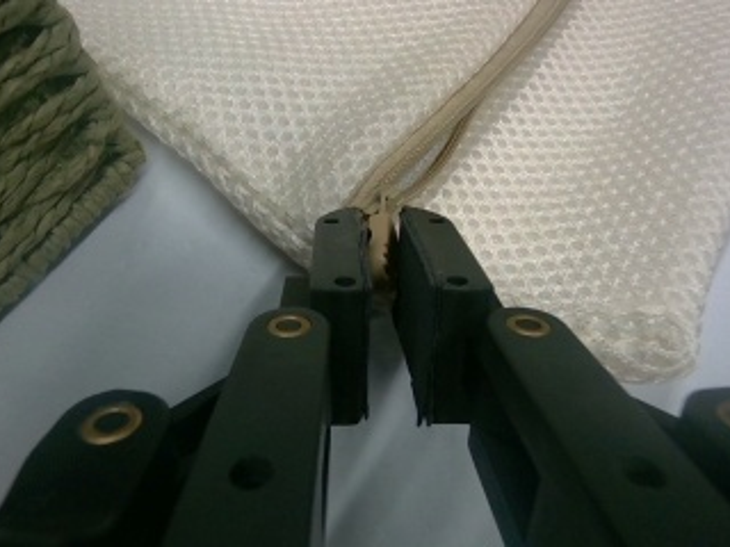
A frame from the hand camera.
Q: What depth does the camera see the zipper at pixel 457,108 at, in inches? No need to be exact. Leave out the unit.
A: 5
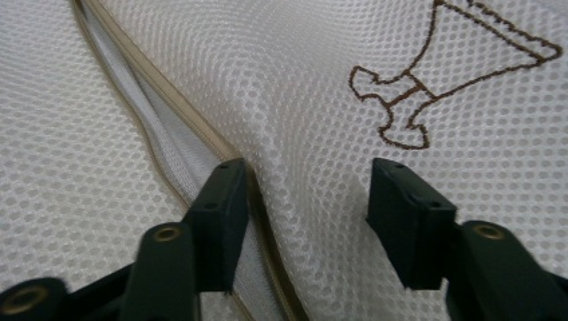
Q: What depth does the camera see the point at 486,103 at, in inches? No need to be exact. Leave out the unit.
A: 5
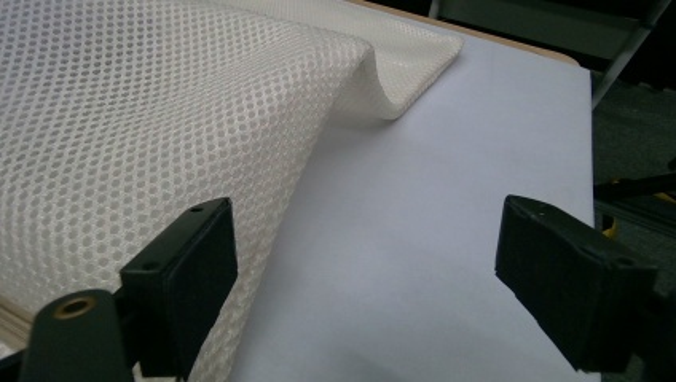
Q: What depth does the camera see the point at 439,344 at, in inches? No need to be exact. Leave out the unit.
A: 6
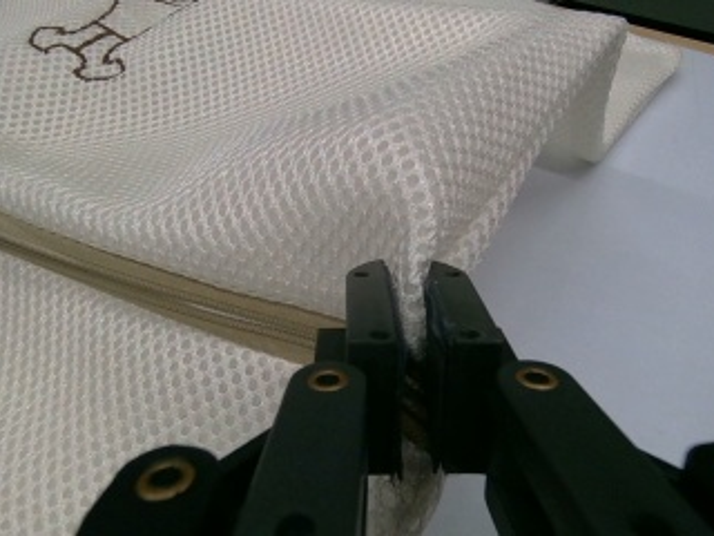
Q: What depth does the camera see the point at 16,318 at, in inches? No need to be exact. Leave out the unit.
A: 7
